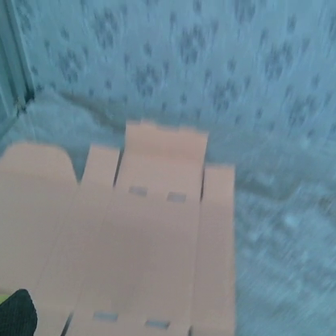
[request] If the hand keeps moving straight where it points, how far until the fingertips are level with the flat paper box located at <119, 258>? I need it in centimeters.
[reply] about 18.3 cm
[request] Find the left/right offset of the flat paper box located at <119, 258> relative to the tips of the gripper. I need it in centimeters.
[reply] left 6.2 cm
